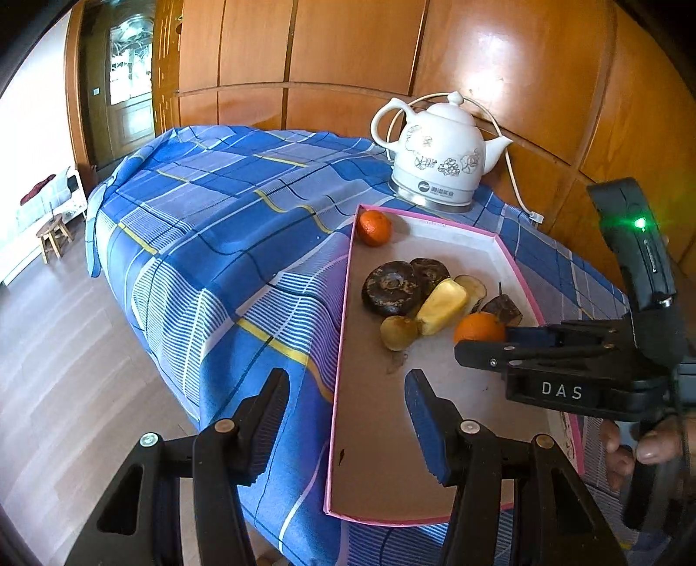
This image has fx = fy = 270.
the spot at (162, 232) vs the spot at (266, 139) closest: the spot at (162, 232)
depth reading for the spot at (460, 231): 0.305 m
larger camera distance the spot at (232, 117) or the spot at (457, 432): the spot at (232, 117)
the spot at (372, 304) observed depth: 0.211 m
